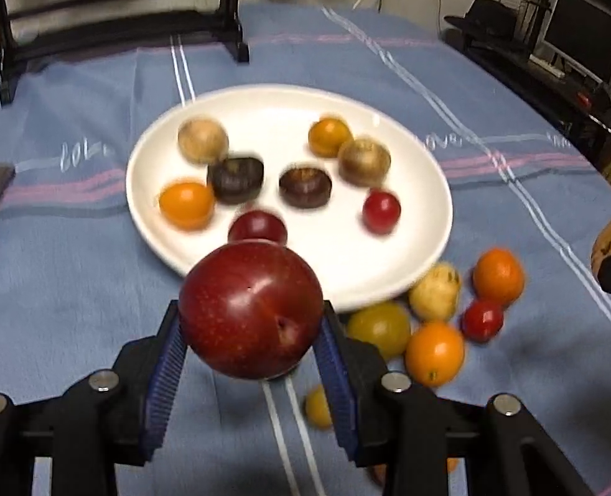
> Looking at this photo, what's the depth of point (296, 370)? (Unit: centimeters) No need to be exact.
~22 cm
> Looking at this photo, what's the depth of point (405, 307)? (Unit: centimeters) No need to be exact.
~26 cm
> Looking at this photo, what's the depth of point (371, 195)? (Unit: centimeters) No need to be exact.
~28 cm
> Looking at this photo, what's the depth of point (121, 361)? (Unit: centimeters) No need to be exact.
~8 cm
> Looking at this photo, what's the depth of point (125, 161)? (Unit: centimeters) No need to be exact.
~30 cm
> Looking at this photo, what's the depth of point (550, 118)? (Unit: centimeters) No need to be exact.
~93 cm
